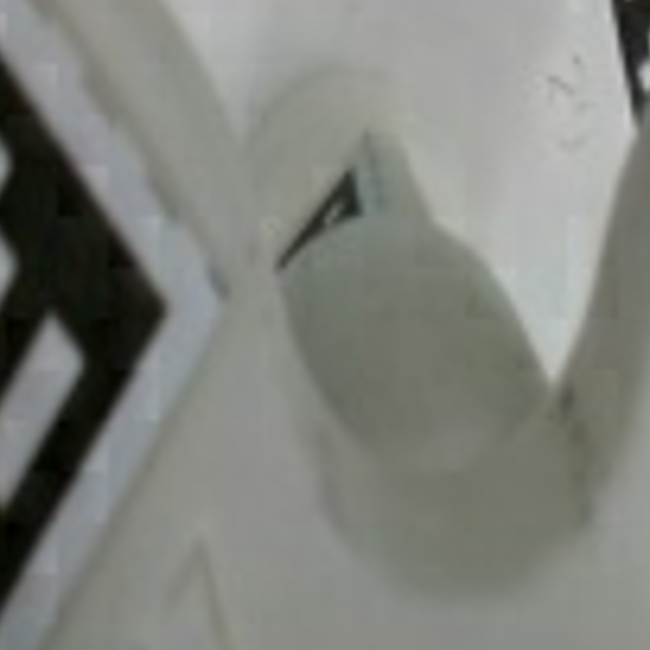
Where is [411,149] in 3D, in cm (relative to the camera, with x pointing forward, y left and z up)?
(14.8, -1.3, 1.5)

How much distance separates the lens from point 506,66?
0.503 feet

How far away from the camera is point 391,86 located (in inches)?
6.00

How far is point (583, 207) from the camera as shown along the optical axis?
0.152 metres

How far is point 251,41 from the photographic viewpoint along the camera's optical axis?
0.162 metres

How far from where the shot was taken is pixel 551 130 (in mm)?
150

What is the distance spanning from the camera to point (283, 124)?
0.148m

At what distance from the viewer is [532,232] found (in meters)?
0.152

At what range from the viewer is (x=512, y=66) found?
153mm

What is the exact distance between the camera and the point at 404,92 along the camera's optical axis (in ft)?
0.498
